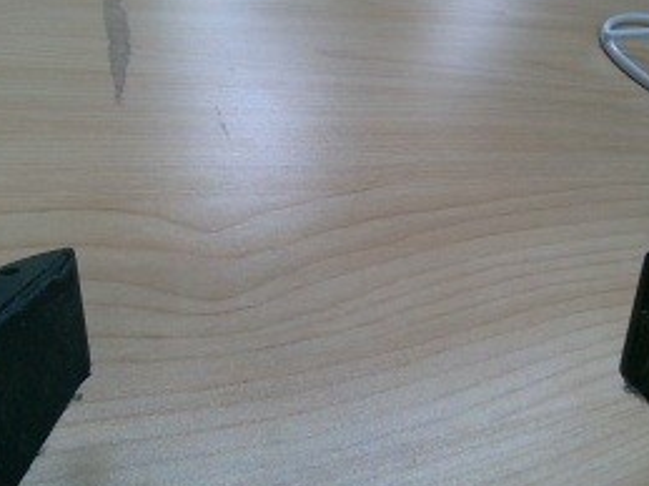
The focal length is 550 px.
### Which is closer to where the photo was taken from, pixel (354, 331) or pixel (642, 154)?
pixel (354, 331)

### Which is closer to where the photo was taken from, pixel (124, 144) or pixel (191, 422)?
pixel (191, 422)

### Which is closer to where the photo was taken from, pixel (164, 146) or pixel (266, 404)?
pixel (266, 404)

